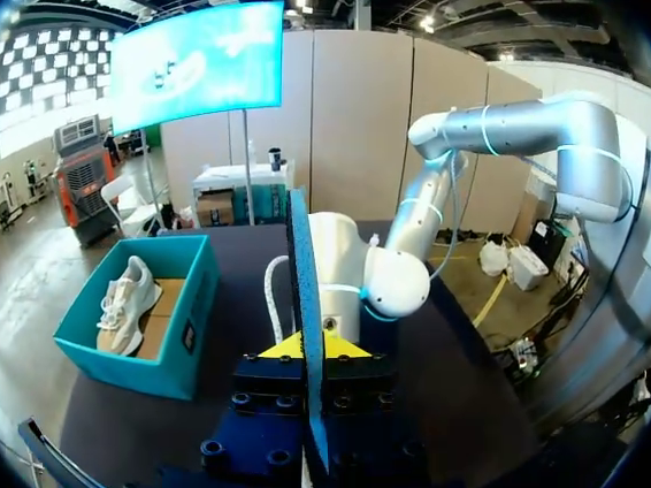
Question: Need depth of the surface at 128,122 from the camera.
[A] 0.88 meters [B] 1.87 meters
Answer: [A] 0.88 meters

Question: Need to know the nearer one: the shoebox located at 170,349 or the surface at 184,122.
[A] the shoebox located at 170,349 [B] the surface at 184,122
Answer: [A] the shoebox located at 170,349

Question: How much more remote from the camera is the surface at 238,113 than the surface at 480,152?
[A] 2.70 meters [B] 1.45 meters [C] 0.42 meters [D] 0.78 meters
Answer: [B] 1.45 meters

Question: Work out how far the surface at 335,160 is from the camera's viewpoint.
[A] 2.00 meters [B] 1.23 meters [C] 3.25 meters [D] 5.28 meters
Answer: [A] 2.00 meters

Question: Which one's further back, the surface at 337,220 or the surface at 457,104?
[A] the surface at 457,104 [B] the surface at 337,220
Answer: [A] the surface at 457,104

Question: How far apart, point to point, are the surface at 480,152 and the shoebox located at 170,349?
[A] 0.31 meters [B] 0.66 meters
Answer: [B] 0.66 meters

